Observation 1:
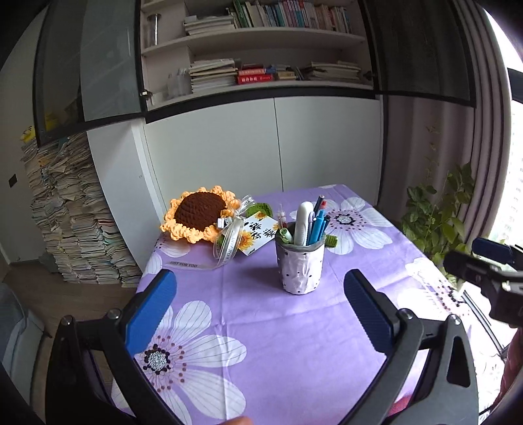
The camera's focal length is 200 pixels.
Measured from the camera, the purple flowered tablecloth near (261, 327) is 0.25 m away.
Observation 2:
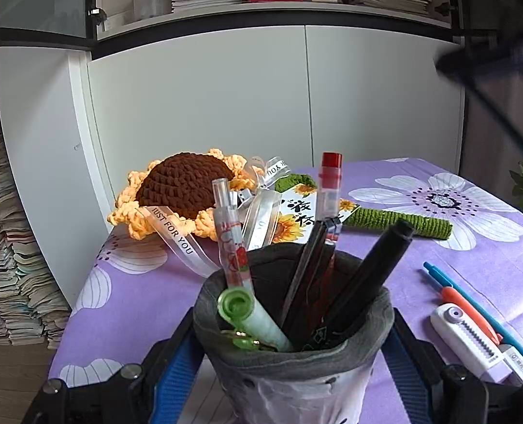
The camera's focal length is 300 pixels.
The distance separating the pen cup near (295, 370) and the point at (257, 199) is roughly 0.23 m.
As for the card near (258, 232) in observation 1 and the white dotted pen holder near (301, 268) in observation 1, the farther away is the card.
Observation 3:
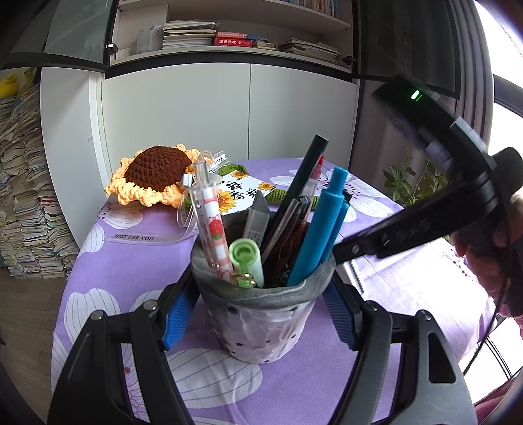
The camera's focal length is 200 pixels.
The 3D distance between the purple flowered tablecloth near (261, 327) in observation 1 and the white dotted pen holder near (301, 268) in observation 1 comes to 0.10 m.
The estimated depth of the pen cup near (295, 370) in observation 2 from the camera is 0.07 m.
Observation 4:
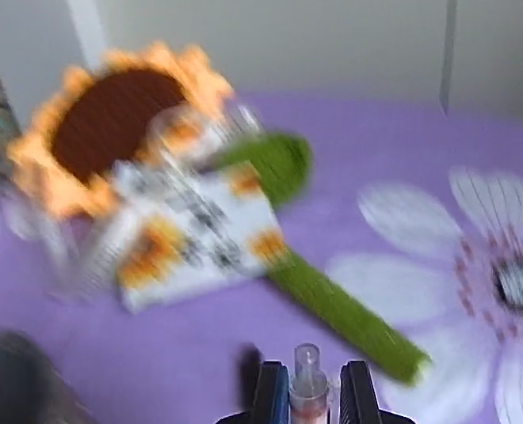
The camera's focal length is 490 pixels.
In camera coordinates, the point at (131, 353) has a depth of 0.30 m.
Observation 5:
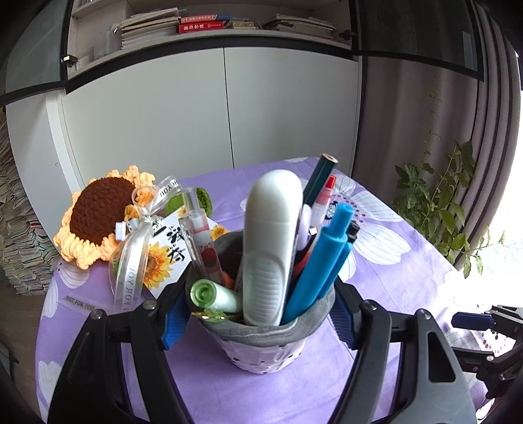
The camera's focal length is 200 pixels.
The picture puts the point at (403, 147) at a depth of 0.58 m.
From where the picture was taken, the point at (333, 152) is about 0.75 m away.
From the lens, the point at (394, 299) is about 0.16 m away.
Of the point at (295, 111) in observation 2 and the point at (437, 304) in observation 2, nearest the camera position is the point at (437, 304) in observation 2.
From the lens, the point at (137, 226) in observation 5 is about 0.20 m away.
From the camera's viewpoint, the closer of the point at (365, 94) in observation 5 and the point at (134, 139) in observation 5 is the point at (134, 139) in observation 5.
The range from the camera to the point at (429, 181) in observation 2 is 0.43 m.
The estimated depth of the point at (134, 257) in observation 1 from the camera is 0.82 m.
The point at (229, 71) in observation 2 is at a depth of 0.62 m.
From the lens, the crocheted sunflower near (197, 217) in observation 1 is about 0.43 m away.
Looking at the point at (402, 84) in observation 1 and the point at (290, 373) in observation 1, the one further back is the point at (402, 84) in observation 1.
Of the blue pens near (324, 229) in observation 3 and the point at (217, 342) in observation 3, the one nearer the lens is the blue pens near (324, 229) in observation 3.
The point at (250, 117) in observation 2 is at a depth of 0.67 m.
